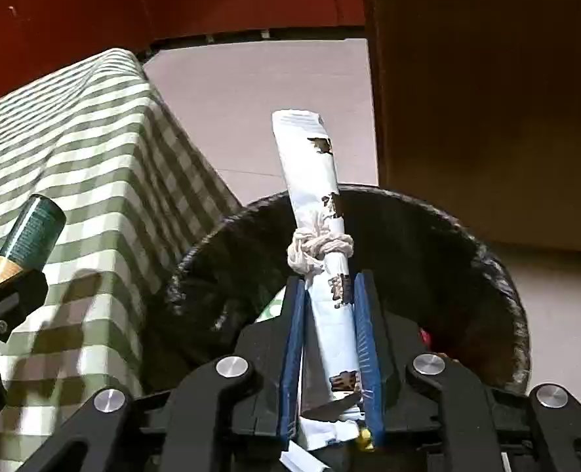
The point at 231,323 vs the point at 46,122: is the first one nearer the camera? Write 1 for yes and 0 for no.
1
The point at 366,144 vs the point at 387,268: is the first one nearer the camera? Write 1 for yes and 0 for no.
0
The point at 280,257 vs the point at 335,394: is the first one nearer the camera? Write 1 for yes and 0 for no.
0
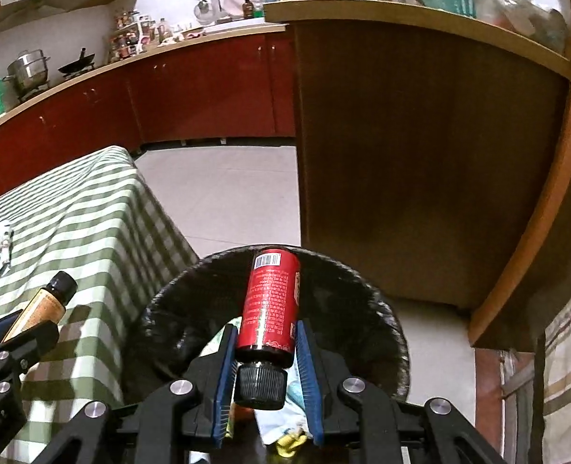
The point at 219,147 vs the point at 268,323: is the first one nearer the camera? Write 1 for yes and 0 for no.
0
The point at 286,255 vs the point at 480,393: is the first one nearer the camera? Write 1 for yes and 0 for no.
1
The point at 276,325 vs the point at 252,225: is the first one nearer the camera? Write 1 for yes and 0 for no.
1
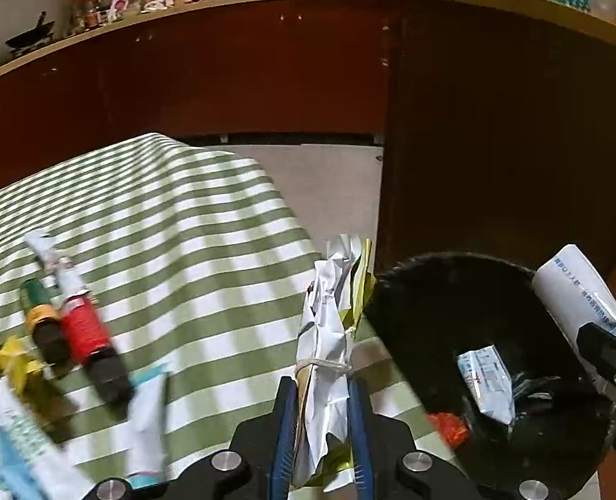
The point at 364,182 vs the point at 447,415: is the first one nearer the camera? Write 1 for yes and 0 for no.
0
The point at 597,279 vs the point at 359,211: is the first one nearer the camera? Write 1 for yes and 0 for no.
1
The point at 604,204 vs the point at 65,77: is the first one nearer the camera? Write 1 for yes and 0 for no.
1
